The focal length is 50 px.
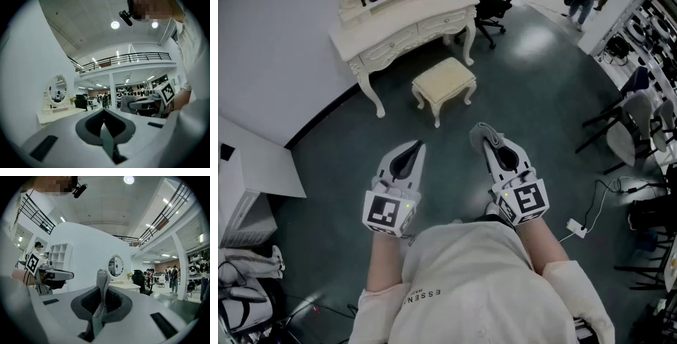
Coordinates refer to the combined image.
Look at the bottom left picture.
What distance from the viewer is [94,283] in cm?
131.9

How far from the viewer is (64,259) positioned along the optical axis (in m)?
1.21

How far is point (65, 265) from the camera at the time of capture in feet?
4.15

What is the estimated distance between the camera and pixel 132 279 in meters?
1.37

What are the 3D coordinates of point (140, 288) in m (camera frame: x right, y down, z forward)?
(0.959, 0.722, 1.042)

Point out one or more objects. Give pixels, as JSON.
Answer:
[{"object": "oval mirror", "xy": [115, 265]}, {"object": "cloth", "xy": [102, 280]}]

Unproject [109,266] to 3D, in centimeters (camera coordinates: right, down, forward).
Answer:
(13.9, 17.3, 143.1)

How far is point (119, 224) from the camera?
447.3cm

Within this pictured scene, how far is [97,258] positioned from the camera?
4.814 feet

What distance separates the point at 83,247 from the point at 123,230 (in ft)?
18.16

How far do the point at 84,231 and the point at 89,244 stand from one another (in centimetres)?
67.5

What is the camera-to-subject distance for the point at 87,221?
4.24 metres

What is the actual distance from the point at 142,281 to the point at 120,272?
678 millimetres

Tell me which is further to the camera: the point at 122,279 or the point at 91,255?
the point at 91,255

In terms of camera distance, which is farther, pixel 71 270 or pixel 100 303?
pixel 71 270

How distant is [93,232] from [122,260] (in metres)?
1.41

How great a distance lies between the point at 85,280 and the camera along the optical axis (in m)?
1.34
